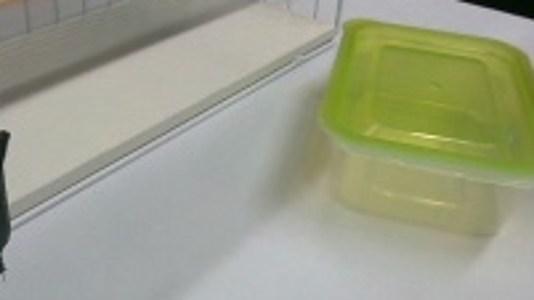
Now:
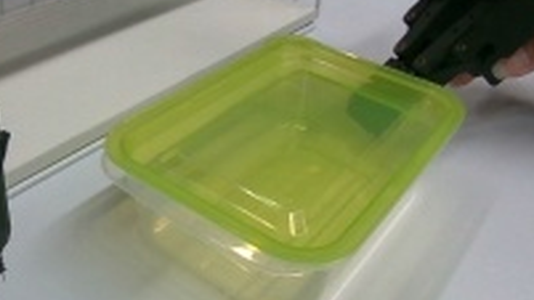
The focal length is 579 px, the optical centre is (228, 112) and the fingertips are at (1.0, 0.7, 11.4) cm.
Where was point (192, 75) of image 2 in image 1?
[215, 92]
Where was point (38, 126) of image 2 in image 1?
[67, 142]
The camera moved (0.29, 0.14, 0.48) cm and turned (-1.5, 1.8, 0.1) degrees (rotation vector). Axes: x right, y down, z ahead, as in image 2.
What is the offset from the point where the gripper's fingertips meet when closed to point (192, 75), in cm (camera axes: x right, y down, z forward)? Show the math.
In image 1: (215, 92)
Lens distortion: small
Without the rotation = (215, 92) rotated by (1.5, -1.8, -0.1) degrees = (197, 77)
Disparity in x = 197 - 192 = 5 px, too small to triangulate
Estimated depth ≈ 35.7 cm
Right of the camera = (x - centre x) · depth / focal length = (192 - 228) · 35.7 / 579 = -2.2 cm
Down from the camera = (y - centre y) · depth / focal length = (75 - 112) · 35.7 / 579 = -2.3 cm
Offset = (right, down, depth) - fingertips = (-2.2, -2.3, 35.7) - (1.0, 0.7, 11.4) = (-3.2, -3.0, 24.3) cm
Between the fingers? no
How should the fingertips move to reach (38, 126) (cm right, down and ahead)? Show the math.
In image 1: (67, 142)
Lens distortion: small
Without the rotation = (67, 142) rotated by (1.5, -1.8, -0.1) degrees = (47, 127)
Disparity in x = 47 - 38 = 9 px, too small to triangulate
Estimated depth ≈ 30.1 cm
Right of the camera = (x - centre x) · depth / focal length = (38 - 228) · 30.1 / 579 = -9.9 cm
Down from the camera = (y - centre y) · depth / focal length = (126 - 112) · 30.1 / 579 = 0.7 cm
Offset = (right, down, depth) - fingertips = (-9.9, 0.7, 30.1) - (1.0, 0.7, 11.4) = (-10.9, 0.0, 18.7) cm
Between the fingers? no
